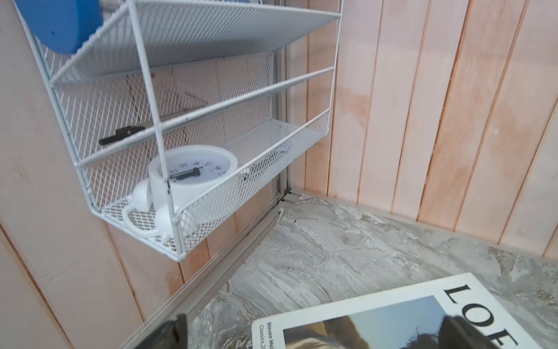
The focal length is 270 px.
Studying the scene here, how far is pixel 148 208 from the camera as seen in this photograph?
0.28m

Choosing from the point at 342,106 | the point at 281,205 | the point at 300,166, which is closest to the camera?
the point at 342,106

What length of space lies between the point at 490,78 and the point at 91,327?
0.58 m

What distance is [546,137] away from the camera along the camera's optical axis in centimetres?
33.8

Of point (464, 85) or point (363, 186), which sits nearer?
point (464, 85)

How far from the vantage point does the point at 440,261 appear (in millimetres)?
371

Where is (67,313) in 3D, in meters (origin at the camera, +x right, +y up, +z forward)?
(-0.210, -0.131, 0.302)

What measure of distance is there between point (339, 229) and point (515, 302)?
250mm

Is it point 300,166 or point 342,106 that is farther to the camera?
point 300,166

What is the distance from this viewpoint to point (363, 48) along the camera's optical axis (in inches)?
16.98

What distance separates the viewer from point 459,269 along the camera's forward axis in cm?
35.7

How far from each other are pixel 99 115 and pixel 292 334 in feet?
0.85

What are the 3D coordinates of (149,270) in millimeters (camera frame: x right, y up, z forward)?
(-165, -117, 377)

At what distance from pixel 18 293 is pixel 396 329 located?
1.125 feet

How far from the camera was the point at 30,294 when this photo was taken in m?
0.27

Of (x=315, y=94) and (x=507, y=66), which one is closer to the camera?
(x=507, y=66)

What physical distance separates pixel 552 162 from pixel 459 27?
0.751 feet

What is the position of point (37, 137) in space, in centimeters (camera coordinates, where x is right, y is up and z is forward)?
(-19.4, 2.8, 24.7)

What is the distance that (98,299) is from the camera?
32.7 centimetres

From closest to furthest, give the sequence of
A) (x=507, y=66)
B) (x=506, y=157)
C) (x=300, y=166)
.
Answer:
(x=507, y=66) < (x=506, y=157) < (x=300, y=166)

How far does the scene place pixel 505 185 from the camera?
1.264ft

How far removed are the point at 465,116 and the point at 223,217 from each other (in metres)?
0.38

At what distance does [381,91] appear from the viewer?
0.44 meters
